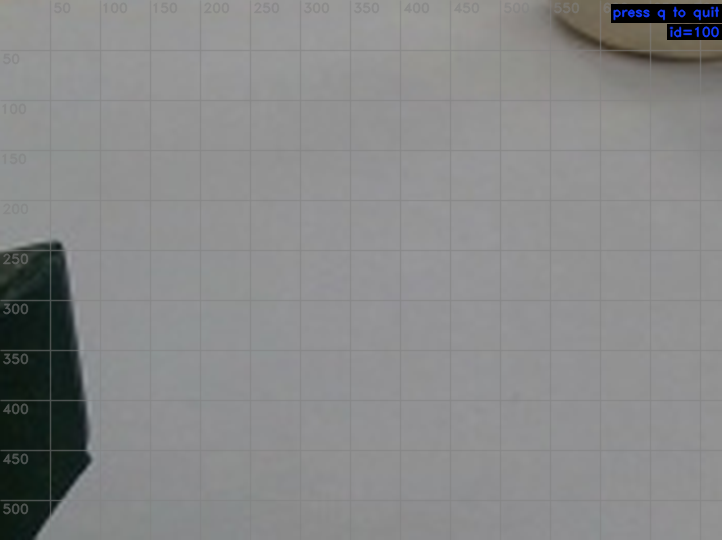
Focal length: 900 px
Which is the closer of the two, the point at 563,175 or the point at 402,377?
the point at 402,377
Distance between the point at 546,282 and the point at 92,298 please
11.8 centimetres
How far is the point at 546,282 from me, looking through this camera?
24.1 centimetres
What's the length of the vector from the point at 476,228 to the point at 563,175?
4.6 centimetres
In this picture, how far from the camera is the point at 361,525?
17.6 centimetres
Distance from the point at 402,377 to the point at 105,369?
6.8 centimetres
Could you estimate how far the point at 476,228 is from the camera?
26.2 centimetres
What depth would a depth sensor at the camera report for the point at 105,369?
21.1 centimetres
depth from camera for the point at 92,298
23.2 centimetres
